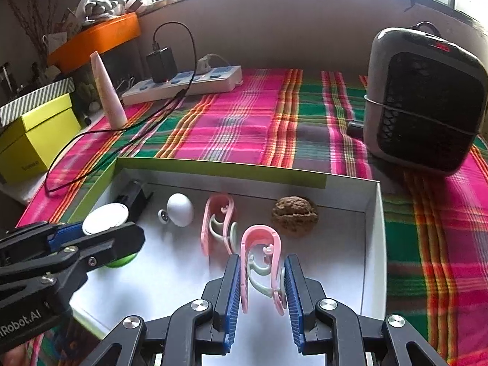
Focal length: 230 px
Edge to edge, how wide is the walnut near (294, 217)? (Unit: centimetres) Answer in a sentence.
The physical width of the walnut near (294, 217) comes out to 3.1 cm.
